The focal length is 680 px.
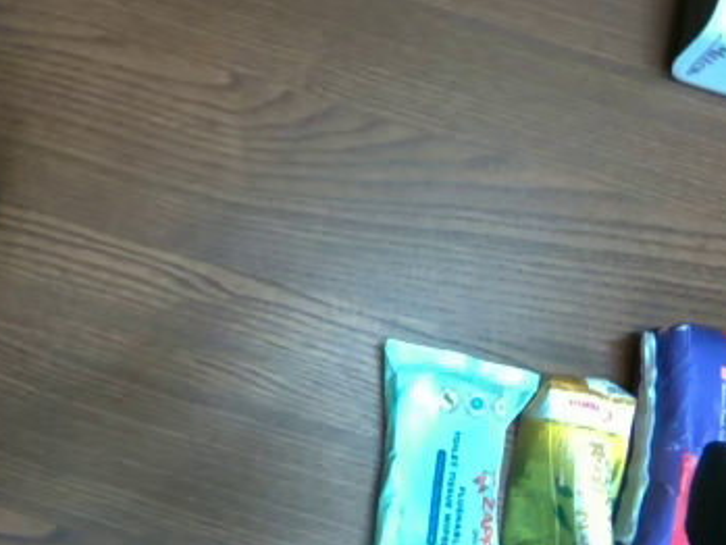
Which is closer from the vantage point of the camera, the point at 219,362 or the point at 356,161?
the point at 219,362

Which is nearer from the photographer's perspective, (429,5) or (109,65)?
(109,65)

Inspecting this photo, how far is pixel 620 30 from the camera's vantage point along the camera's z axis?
470 mm

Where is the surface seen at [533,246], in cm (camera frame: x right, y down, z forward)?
(10.7, -1.7, 43.3)

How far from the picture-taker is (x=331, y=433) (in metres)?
0.396

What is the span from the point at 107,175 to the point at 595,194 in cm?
31.0

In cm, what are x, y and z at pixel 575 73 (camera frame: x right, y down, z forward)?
(14.3, -13.5, 45.9)

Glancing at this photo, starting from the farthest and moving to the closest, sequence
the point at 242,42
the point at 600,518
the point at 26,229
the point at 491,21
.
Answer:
the point at 491,21
the point at 242,42
the point at 26,229
the point at 600,518

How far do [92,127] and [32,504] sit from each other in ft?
0.724

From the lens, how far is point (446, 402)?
384mm

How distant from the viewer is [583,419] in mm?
379

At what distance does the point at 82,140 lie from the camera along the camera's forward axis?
1.319 ft

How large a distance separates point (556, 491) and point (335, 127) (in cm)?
24.8

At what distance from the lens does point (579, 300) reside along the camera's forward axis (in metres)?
0.432

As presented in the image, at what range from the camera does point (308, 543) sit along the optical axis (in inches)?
15.14

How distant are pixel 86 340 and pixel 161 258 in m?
0.063

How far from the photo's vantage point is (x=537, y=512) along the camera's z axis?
1.247 feet

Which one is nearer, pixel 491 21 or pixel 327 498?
pixel 327 498

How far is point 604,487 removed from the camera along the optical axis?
36.8cm

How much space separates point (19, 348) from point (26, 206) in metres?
0.084

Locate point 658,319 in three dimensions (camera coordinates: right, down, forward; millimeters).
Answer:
(186, 29, 437)

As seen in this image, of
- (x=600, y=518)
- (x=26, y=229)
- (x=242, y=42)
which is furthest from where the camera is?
(x=242, y=42)
